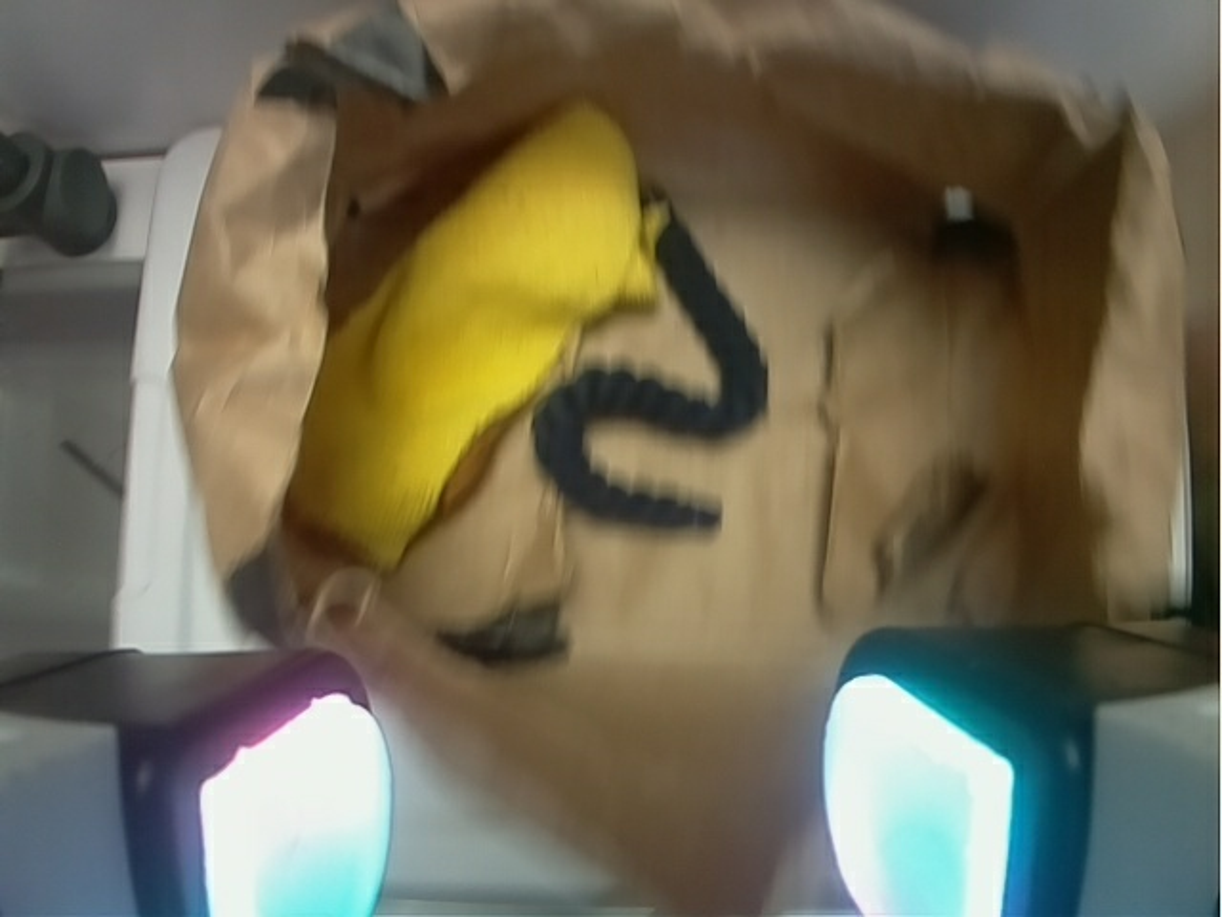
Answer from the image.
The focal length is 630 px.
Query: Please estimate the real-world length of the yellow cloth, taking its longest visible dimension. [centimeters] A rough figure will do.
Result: 18 centimeters
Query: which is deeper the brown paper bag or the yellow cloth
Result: the yellow cloth
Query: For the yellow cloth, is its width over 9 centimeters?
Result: no
